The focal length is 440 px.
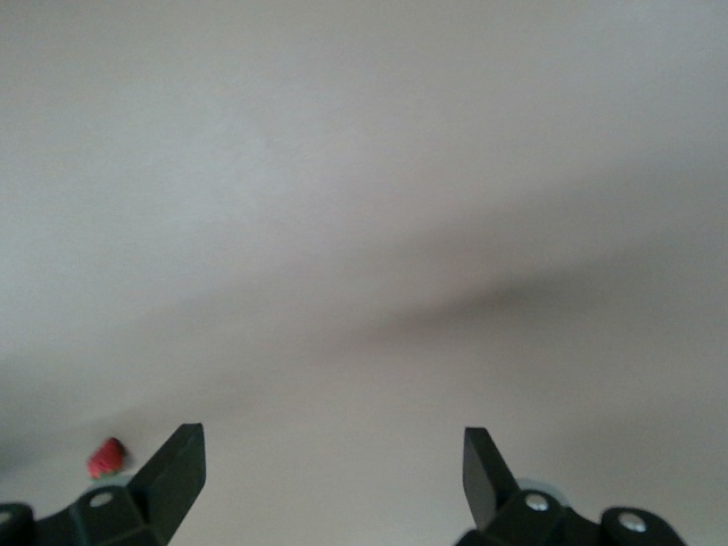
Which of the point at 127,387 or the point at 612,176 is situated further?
the point at 127,387

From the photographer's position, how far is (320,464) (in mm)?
443

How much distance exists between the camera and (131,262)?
407mm

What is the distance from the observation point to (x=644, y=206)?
375mm

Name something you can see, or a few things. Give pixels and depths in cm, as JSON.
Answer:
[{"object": "lone strawberry", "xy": [106, 457], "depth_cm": 43.5}]

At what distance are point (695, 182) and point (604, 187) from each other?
0.076 meters

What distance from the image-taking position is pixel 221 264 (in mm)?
404

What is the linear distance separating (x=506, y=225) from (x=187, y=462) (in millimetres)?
322

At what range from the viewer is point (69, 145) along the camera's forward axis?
38.7cm

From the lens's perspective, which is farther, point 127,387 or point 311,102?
point 127,387

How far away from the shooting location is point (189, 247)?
1.319 feet

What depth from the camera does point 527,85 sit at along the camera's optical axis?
359 millimetres

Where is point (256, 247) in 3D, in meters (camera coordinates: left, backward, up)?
(0.100, -0.399, 0.025)

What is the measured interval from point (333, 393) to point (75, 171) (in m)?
0.311

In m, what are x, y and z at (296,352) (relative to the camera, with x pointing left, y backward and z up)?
(0.067, -0.419, -0.073)

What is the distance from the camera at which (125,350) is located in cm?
42.7

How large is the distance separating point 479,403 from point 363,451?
4.88 inches

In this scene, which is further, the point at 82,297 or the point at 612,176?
the point at 82,297
